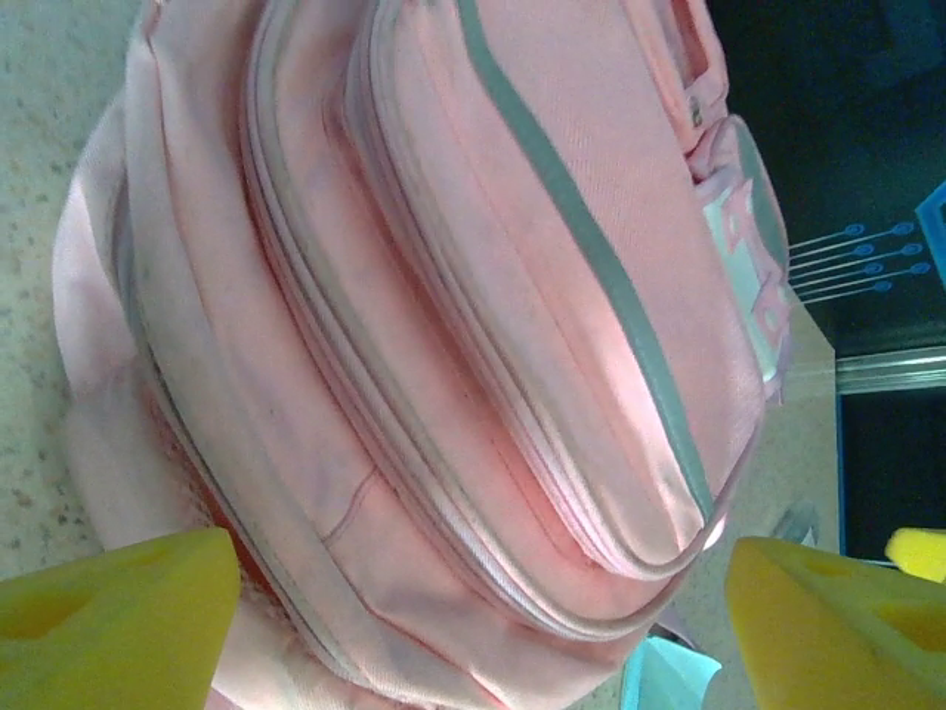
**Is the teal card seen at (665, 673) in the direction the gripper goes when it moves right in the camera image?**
yes

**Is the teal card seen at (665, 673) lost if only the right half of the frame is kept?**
no

